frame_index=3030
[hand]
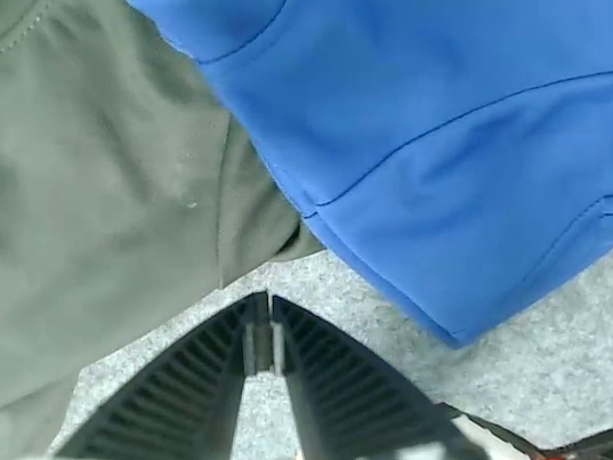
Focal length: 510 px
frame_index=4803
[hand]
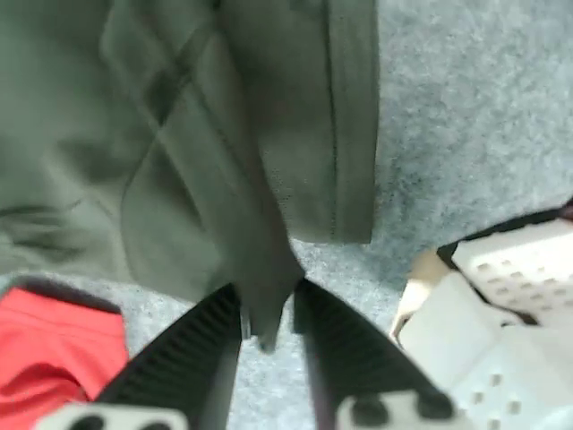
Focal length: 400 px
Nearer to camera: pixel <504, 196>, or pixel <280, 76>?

pixel <280, 76>

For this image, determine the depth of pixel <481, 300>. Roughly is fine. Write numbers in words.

eighteen centimetres

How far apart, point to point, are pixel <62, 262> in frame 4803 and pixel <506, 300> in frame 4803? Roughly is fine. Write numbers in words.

twenty centimetres

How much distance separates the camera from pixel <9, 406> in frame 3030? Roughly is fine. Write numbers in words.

twenty-one centimetres

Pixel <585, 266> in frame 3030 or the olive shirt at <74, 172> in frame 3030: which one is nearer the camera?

the olive shirt at <74, 172> in frame 3030

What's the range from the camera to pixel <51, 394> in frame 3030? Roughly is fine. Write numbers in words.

twenty-one centimetres

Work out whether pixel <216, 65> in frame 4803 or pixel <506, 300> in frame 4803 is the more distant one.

pixel <506, 300> in frame 4803

